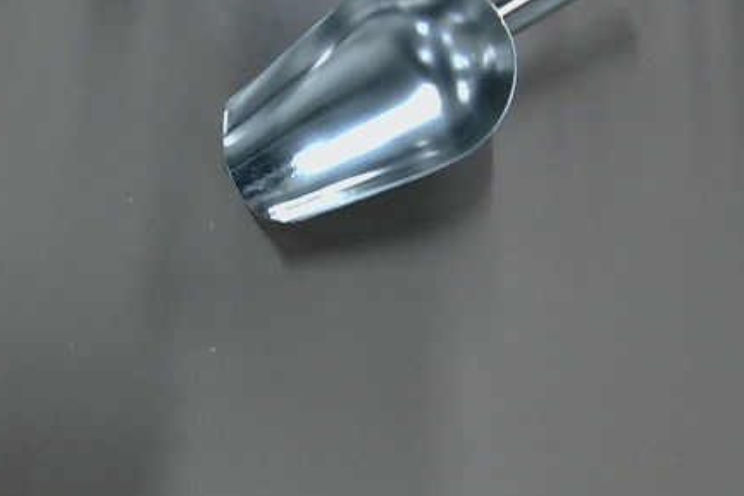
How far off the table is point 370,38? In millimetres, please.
It's 32 millimetres up.
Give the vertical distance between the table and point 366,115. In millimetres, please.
Its height is 26 millimetres.
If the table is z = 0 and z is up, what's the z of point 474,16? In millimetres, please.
It's 44 millimetres up.
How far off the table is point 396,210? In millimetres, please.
Its height is 0 millimetres.
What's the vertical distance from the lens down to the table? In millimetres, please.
The camera is at 399 millimetres.
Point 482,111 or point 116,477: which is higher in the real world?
It's point 482,111.
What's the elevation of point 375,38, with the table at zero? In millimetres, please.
Its height is 32 millimetres.
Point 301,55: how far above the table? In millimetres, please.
Its height is 30 millimetres.
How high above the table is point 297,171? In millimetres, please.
Its height is 20 millimetres.
